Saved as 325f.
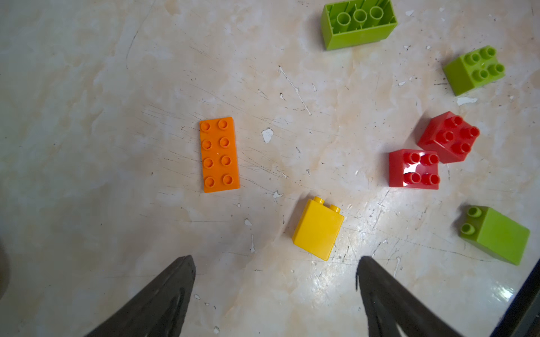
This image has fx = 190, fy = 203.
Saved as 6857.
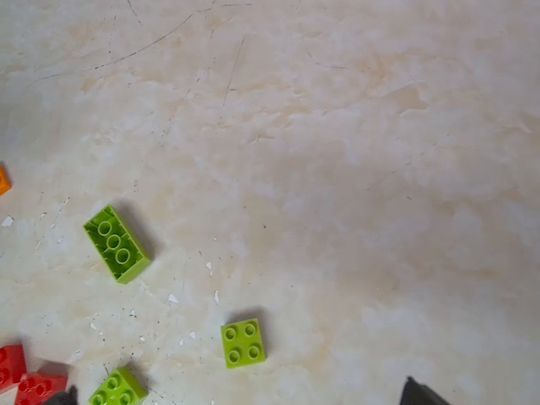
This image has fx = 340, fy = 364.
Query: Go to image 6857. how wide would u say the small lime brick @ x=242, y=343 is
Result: Roughly 0.032 m.
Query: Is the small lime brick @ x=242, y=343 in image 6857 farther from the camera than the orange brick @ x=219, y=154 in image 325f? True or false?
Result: True.
